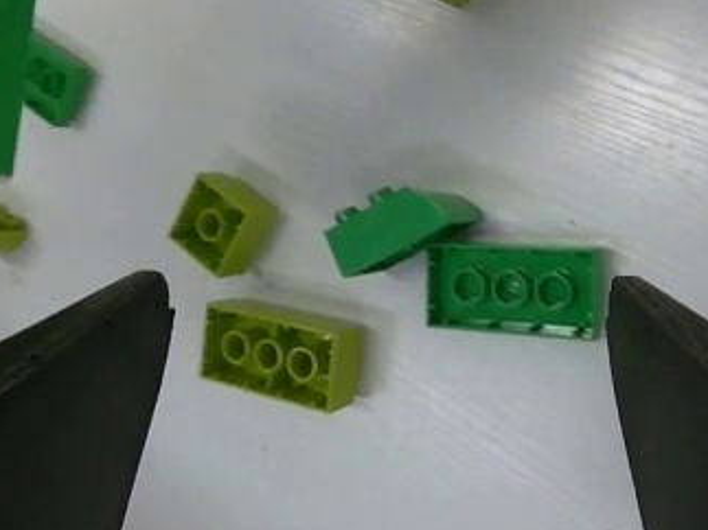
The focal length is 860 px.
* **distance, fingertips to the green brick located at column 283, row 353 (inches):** 7.8
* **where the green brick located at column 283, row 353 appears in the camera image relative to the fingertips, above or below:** below
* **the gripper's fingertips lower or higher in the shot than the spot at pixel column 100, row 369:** higher
